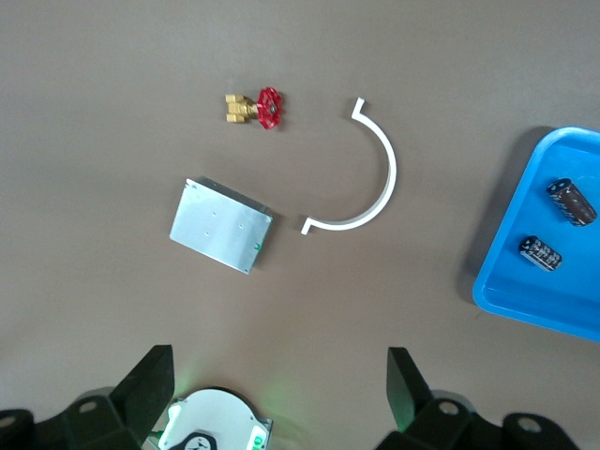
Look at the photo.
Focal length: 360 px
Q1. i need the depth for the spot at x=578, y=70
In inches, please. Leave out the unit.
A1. 17.1

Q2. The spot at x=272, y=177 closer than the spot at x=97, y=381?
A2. Yes.

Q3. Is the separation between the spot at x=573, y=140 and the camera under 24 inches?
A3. Yes.

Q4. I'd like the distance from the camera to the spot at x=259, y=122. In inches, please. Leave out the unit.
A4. 19.8

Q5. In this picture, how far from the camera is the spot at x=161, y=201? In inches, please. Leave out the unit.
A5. 22.0

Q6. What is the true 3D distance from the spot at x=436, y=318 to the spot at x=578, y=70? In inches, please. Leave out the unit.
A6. 14.8

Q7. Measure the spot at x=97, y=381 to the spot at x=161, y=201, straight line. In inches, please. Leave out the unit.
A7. 15.8

